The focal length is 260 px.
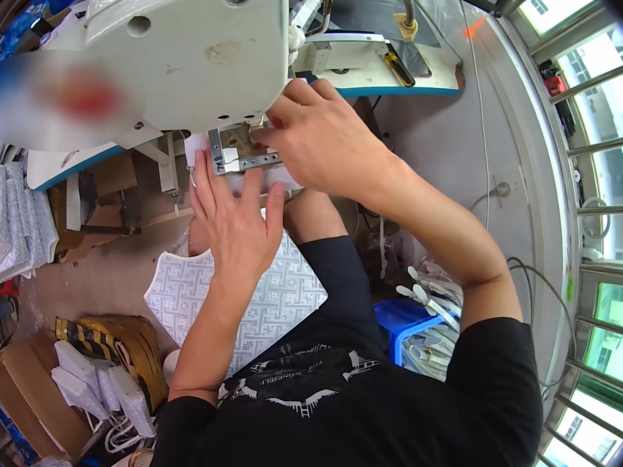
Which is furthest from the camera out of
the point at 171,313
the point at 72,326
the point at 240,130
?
the point at 72,326

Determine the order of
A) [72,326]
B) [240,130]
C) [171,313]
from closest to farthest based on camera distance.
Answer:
[240,130], [171,313], [72,326]

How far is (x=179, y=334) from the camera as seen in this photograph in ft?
1.332

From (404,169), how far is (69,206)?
0.843 m

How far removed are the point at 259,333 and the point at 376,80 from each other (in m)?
0.554

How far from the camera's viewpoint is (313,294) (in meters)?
0.483

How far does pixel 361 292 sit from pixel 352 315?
7.0cm

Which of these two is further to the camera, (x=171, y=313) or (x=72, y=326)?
(x=72, y=326)

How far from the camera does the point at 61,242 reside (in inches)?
18.39

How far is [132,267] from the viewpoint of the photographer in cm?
102.5

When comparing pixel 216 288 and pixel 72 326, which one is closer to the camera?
pixel 216 288

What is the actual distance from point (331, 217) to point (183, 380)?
0.440 meters

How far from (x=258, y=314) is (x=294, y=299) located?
0.073 meters

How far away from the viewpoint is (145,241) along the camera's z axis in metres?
1.038

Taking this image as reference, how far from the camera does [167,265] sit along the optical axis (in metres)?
0.431

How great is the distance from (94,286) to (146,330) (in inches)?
15.54

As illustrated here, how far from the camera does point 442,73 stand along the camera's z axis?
0.486m

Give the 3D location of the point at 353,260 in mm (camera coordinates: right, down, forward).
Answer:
(96, 59, 578)

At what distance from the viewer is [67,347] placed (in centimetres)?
68.3

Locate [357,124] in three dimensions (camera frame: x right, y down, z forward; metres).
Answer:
(0.047, -0.107, 0.236)

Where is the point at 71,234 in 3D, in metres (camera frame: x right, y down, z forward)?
(-0.700, -0.001, 0.509)

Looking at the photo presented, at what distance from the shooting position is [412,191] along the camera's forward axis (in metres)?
0.237
